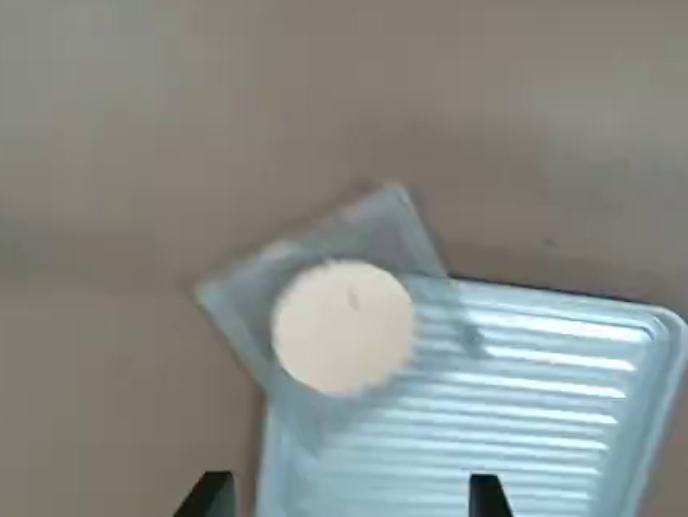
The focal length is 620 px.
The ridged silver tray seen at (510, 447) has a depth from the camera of 39.6 centimeters.
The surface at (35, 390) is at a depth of 36.2 centimeters.
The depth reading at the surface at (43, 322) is 35.3 centimeters.
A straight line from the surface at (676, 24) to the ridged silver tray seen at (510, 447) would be 27.3 centimeters long.
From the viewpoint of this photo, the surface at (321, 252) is 35.5 centimeters away.
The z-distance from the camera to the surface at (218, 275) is 35.4 centimeters.
